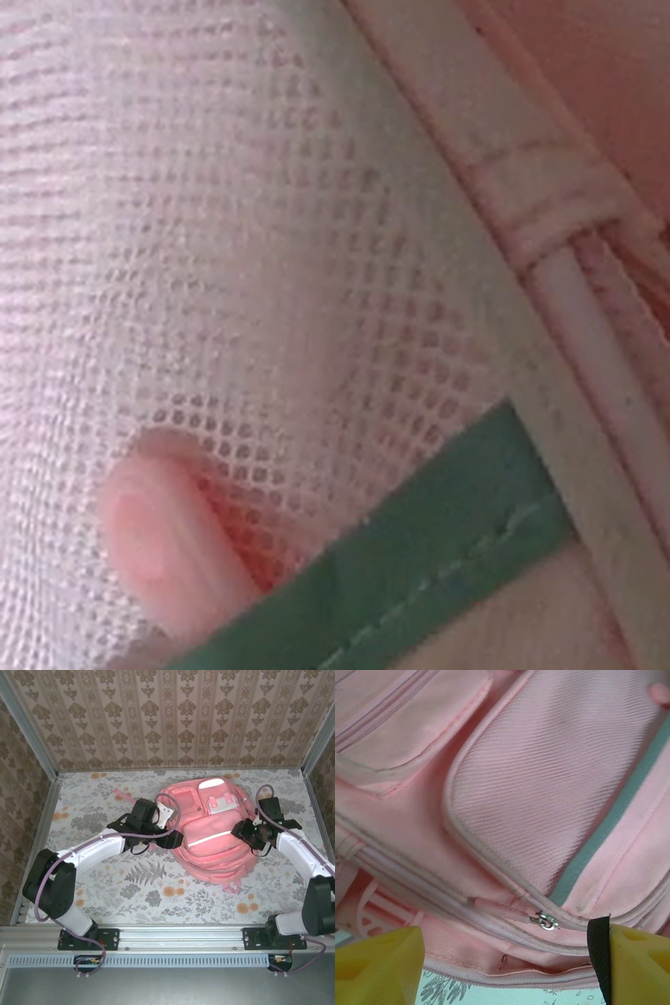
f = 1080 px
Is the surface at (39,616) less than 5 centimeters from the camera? No
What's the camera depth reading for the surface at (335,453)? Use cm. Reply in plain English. 8 centimeters, roughly.
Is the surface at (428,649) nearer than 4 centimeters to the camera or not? No
